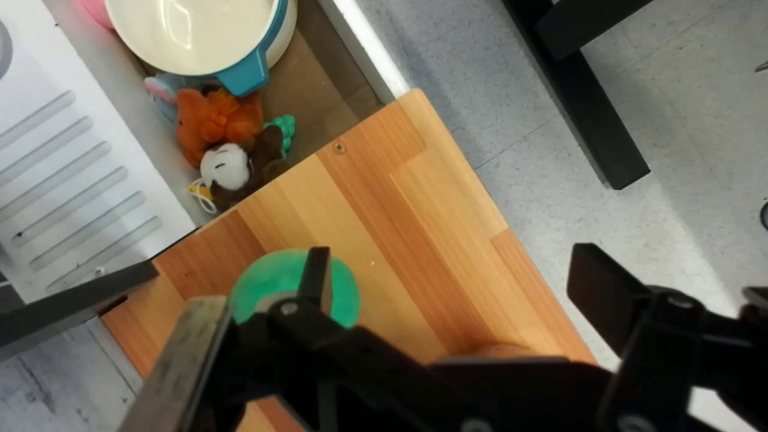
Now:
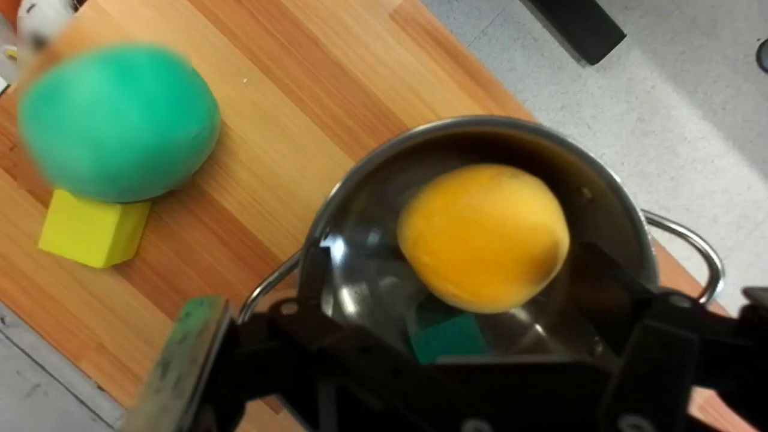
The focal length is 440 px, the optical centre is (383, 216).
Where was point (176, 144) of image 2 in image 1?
hidden
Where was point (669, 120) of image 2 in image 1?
[672, 251]
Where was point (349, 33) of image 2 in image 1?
[458, 246]
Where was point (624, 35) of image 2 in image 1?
[648, 170]
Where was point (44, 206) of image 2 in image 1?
hidden
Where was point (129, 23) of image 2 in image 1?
[298, 204]
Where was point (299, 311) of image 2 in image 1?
on the gripper
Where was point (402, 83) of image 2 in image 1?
[488, 290]
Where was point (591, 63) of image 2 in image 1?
[615, 188]
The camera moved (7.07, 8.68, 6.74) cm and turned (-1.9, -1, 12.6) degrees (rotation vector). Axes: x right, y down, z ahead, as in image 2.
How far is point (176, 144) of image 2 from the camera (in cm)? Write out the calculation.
Same point in image 1: hidden, so can't triangulate
Depth ≈ 16.9 cm
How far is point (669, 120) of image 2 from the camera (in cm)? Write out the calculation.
Same point in image 1: (672, 251)
Lens distortion: small
Corrected for the turn = (672, 251) rotated by (1.9, 1, -12.6) degrees = (682, 171)
Parallax in y = 171 - 120 = 51 px
Pixels from centre = 171 - 216 = -45 px
Depth = (focal length × move down - pixels from centre × move ahead) / parallax = (440 × 8.68 - (-45) × 6.74) / 51 = (3819.2 - (-303.3)) / 51 = 4122.5 / 51 = 80.8 cm
